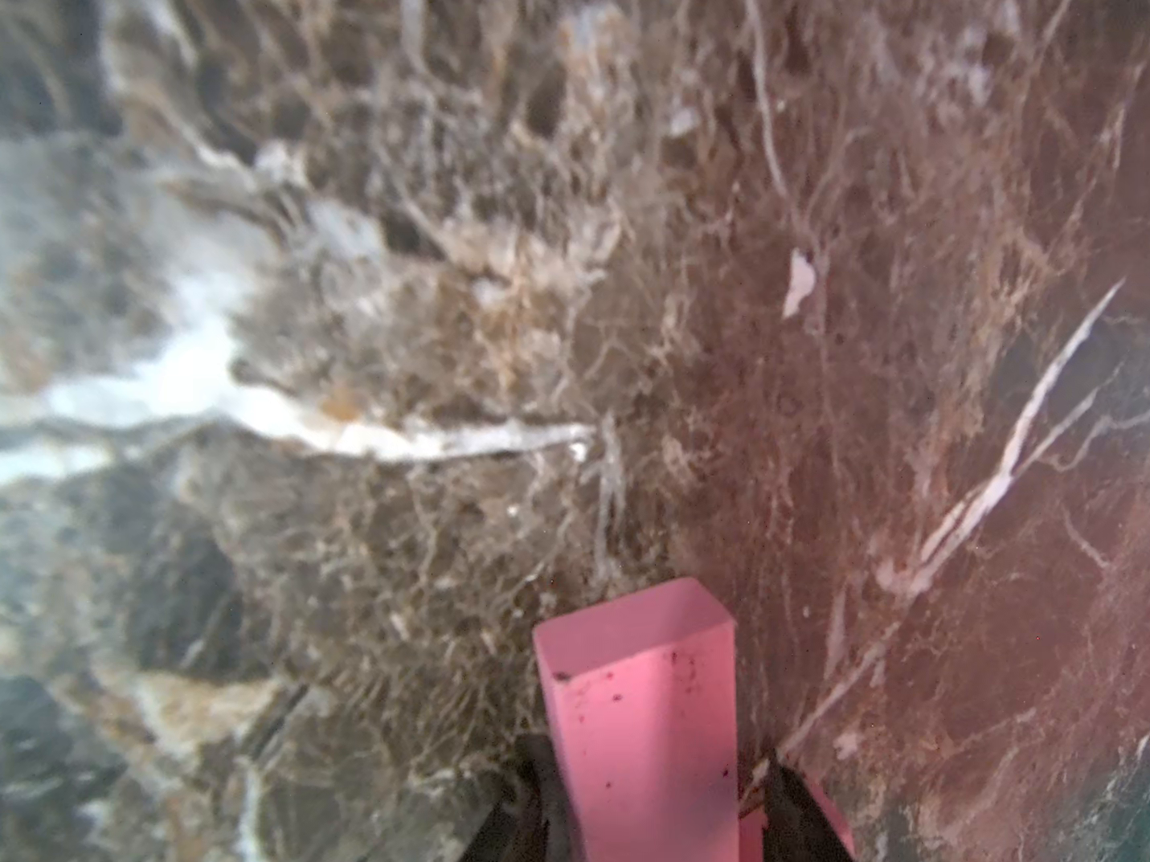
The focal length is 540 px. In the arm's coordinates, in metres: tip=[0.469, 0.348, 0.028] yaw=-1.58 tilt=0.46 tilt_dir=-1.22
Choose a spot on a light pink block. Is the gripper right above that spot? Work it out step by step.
Light pink block: pixel (640, 742)
Spot straight below the gripper: (652, 794)
Error right in the picture ~ -0.008 m
Error up in the picture ~ 0.023 m
Picture right, in the arm's axes = (cos(yaw), sin(yaw)) = (cos(-1.58), sin(-1.58)) = (-0.009, -1.000)
Picture up, in the arm's axes = (-sin(yaw), cos(yaw)) = (1.000, -0.009)
Move = error right * picture right + error up * picture up = -0.008 * (-0.009, -1.000) + 0.023 * (1.000, -0.009) = (0.023, 0.008) m
Target = tip + move = (0.469, 0.348) + (0.023, 0.008) = (0.492, 0.356) m
Length of the move = sqrt(0.023**2 + 0.008**2) = 0.024 m
Lined up (within 0.02 m)? 0.024 >= 0.02, so no
